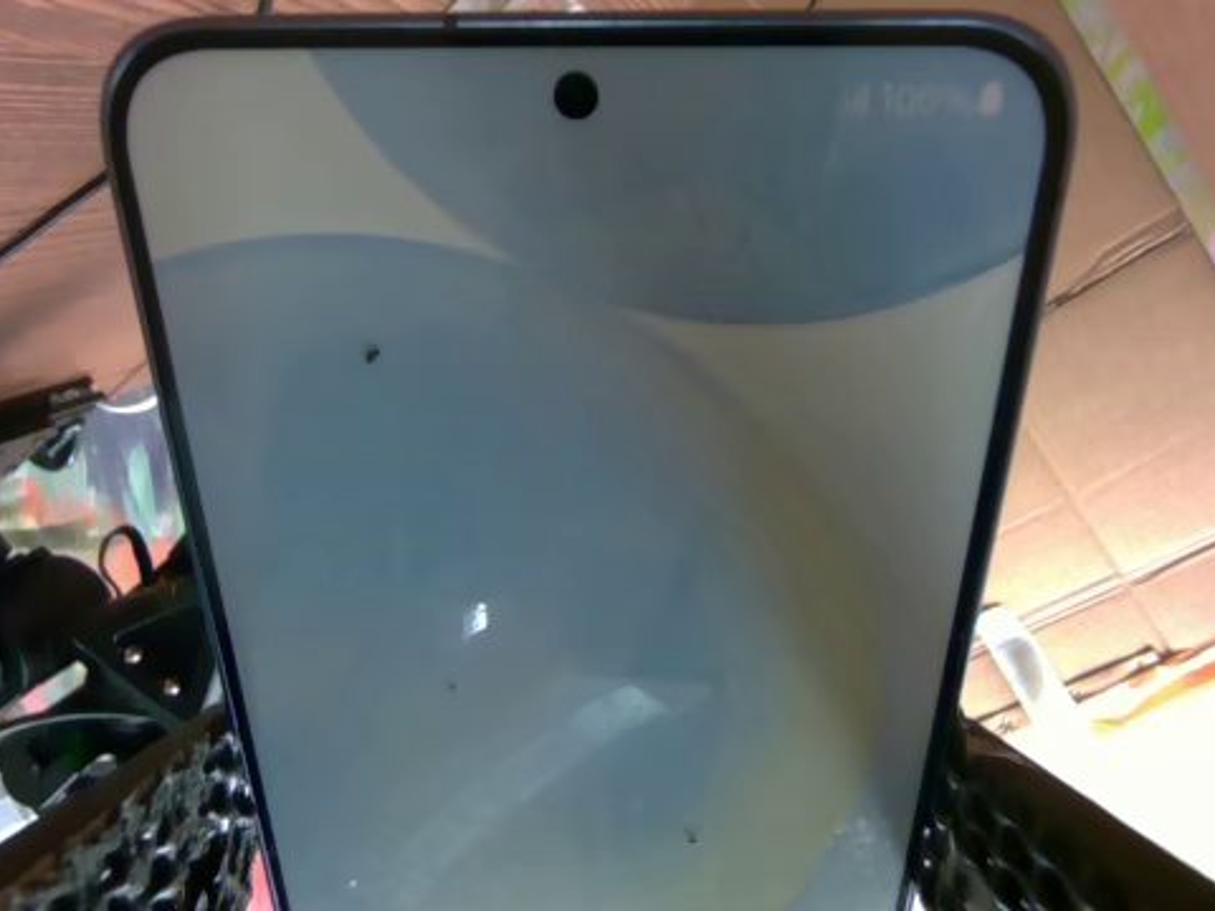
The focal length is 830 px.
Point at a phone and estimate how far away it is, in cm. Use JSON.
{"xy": [593, 274], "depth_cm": 6.7}
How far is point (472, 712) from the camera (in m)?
0.084
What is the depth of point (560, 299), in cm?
6.8
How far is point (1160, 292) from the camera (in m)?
0.783
